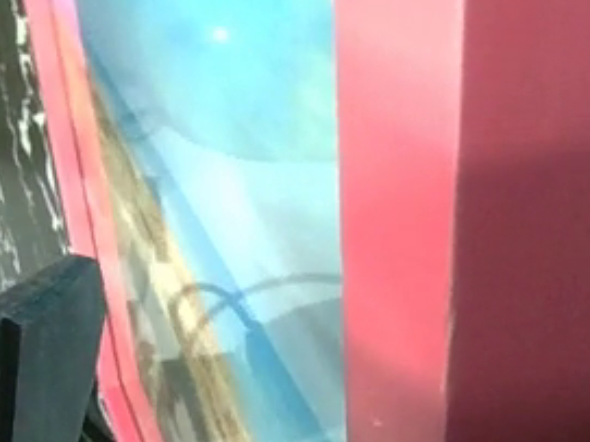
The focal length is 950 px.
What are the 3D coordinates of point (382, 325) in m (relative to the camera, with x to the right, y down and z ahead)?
(0.008, 0.010, 0.091)

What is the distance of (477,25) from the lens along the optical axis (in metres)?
0.068

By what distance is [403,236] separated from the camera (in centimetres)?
8.3

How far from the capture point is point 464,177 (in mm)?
74

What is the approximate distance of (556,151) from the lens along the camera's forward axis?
0.244ft

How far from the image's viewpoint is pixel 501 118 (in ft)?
0.236

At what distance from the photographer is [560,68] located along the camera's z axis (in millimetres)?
71

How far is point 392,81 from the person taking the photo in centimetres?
7.8

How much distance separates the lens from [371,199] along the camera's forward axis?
8.7cm

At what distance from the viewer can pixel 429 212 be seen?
0.078 m
